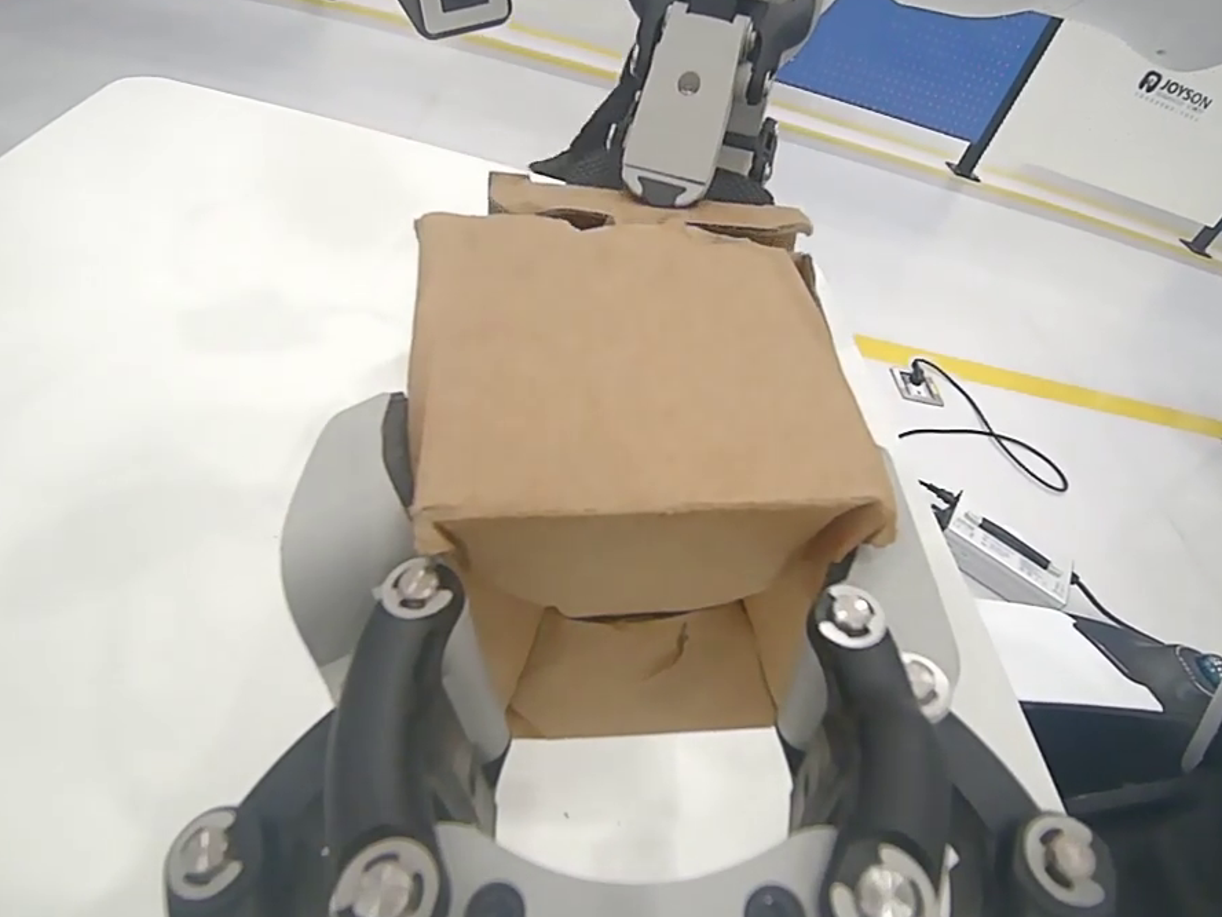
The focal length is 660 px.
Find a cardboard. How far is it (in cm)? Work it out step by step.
Pixel: (646, 459)
Edge pixels: (413, 460), (873, 444)
Apparent size = sqrt((873 - 413)^2 + (460 - 444)^2) = 460 px
True size: about 6.9 cm
Distance from the camera = focal length * true size / apparent size = 660 * 6.9 / 460 = 9.9 cm
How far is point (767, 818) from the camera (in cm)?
24.5
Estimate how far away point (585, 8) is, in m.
2.614
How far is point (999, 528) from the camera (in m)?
1.287
